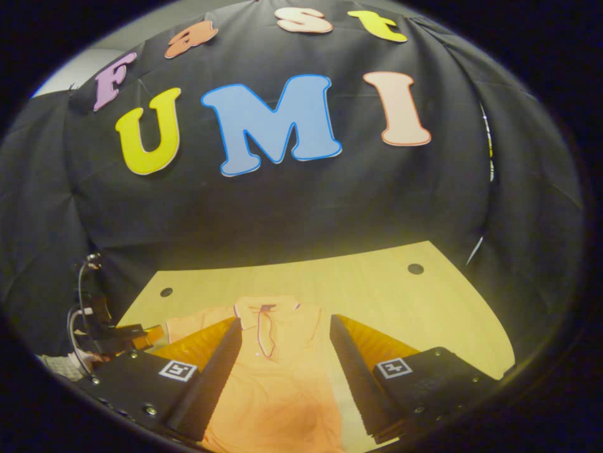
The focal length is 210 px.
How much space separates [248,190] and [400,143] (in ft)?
1.691

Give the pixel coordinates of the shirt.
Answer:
[277,390]

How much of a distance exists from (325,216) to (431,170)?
1.392 ft

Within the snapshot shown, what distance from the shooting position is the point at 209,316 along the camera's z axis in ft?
1.491

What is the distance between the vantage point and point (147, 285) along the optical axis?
22.77 inches

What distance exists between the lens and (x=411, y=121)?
1.659 feet

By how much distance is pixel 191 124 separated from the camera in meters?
0.480

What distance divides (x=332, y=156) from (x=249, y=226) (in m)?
0.361

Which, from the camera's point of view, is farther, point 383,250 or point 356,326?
point 383,250

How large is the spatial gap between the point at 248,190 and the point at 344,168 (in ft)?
0.992

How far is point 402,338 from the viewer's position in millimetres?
331

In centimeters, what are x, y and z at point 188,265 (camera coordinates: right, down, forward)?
(-44.0, 17.4, 68.8)

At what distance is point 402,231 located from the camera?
665 mm

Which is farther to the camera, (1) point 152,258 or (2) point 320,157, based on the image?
(1) point 152,258

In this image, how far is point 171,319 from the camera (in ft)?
1.420

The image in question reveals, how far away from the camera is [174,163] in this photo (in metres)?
0.526

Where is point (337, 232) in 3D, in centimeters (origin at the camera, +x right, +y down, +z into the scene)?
(12.1, 2.2, 66.1)

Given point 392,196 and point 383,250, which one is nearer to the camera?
point 392,196
